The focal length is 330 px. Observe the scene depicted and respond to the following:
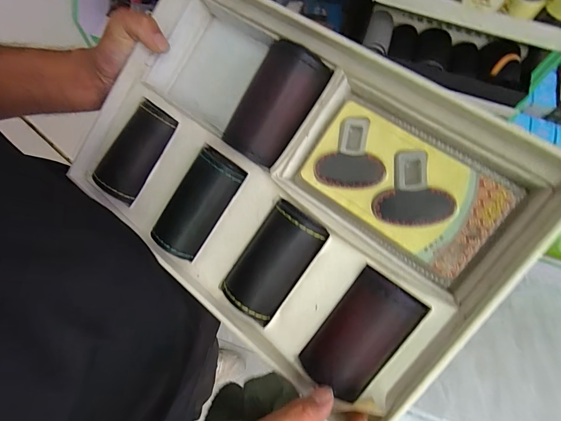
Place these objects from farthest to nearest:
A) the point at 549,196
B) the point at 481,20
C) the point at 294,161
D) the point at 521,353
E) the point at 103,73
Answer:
the point at 521,353 → the point at 481,20 → the point at 103,73 → the point at 294,161 → the point at 549,196

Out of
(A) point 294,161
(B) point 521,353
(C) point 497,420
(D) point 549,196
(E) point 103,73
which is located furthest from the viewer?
(B) point 521,353

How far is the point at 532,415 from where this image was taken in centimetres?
115.9

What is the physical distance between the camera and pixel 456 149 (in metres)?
0.279

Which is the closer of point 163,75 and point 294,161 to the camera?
point 294,161

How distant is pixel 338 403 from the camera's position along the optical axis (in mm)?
267

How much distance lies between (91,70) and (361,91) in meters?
0.290

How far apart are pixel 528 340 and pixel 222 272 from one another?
58.17 inches

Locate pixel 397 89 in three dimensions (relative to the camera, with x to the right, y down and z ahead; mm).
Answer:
(97, -101, 277)

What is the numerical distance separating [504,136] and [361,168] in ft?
0.355

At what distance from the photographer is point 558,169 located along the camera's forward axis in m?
0.242

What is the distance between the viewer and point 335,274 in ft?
0.943

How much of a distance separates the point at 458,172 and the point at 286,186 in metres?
0.145

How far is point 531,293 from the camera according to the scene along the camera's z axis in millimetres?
1338

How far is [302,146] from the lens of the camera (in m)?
0.311

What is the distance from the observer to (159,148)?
0.349 metres

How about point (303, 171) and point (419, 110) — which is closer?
point (419, 110)

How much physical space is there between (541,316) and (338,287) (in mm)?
1474

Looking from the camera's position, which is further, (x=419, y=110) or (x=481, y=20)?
(x=481, y=20)

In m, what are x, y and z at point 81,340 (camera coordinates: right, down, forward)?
(-0.142, 0.093, 0.233)

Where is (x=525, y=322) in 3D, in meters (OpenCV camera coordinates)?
(0.965, 0.442, 1.314)

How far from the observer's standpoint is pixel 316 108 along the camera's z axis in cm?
30.4

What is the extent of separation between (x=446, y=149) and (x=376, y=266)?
0.378ft
